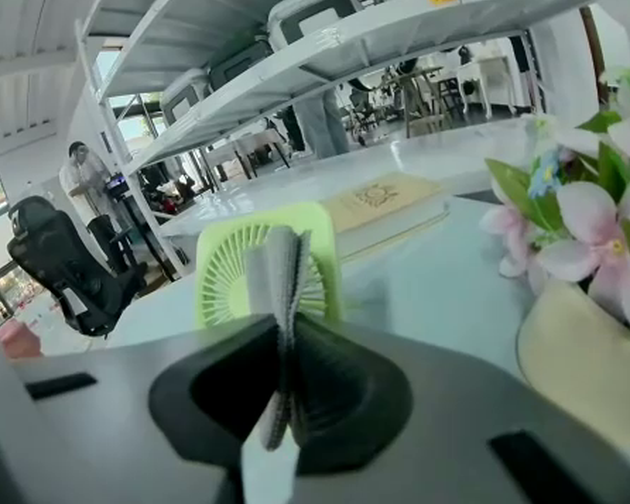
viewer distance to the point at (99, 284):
82.9 cm.
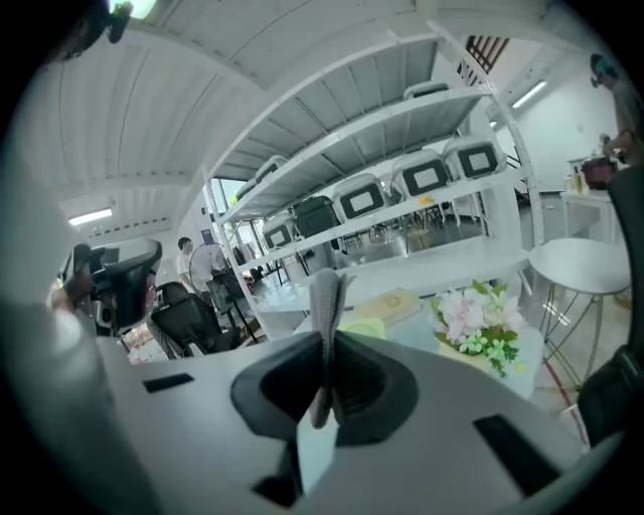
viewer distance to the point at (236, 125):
136.2 cm.
